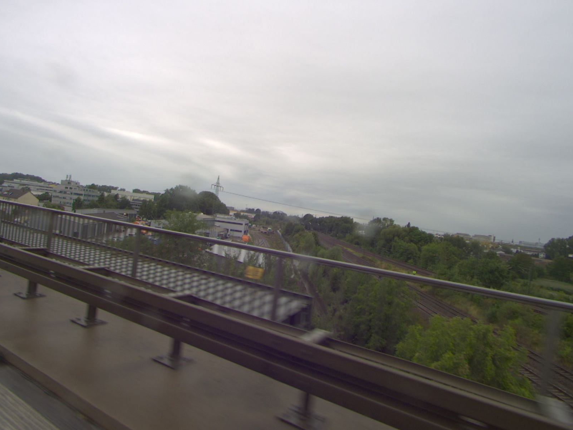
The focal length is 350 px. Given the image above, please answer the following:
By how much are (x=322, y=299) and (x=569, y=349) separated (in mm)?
43208

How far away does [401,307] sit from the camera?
4752cm

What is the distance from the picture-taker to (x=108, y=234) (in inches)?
201

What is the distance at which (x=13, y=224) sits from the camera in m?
6.50

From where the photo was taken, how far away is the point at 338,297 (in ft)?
241

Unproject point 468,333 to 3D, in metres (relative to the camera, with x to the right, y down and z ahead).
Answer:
(14.11, 8.84, 28.09)

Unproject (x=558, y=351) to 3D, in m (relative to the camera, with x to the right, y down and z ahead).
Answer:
(31.91, 15.47, 42.97)

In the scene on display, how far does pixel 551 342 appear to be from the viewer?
1792 inches

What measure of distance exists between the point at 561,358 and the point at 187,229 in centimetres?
4470

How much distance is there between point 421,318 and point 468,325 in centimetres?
2414

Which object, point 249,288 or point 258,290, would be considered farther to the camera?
point 258,290

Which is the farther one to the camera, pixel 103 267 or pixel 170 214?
pixel 170 214

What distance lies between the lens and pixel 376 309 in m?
45.8

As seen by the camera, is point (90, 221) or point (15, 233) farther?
point (15, 233)

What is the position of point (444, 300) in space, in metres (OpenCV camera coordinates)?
(30.51, 15.92, 69.56)

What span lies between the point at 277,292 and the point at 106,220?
2262cm

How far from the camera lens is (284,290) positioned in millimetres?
27133

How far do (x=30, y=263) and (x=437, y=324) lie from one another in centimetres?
3065

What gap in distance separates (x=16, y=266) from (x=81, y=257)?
2.66 m

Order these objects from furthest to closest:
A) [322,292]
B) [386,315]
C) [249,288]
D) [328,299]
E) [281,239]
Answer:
[322,292]
[328,299]
[386,315]
[281,239]
[249,288]

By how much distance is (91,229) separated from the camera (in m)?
5.38

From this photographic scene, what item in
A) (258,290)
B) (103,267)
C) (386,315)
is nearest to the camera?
(103,267)

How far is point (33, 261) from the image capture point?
146 inches
